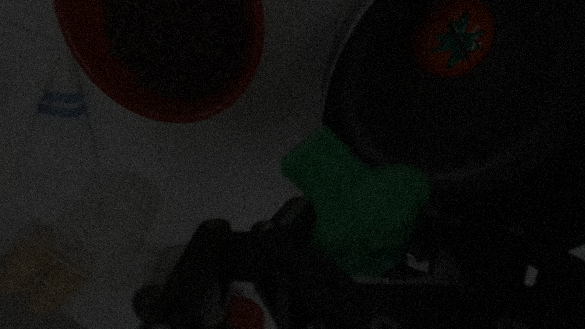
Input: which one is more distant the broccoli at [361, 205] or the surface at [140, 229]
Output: The surface at [140, 229].
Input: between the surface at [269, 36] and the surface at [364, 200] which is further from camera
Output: The surface at [269, 36].
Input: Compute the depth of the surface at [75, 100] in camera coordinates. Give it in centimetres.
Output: 34.4 cm.
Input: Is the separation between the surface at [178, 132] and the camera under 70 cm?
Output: Yes.
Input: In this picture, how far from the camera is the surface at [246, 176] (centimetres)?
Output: 38.0 cm.
